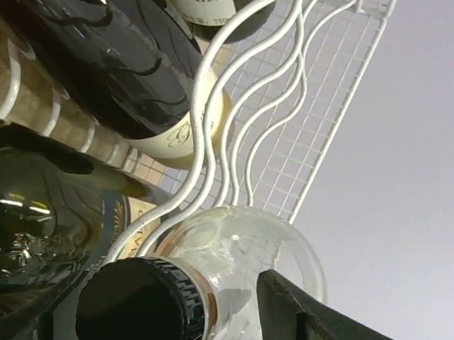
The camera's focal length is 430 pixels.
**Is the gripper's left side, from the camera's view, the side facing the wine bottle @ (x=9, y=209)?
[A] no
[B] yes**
[B] yes

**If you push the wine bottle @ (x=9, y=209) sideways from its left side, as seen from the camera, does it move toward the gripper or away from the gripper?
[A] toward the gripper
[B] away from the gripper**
[A] toward the gripper

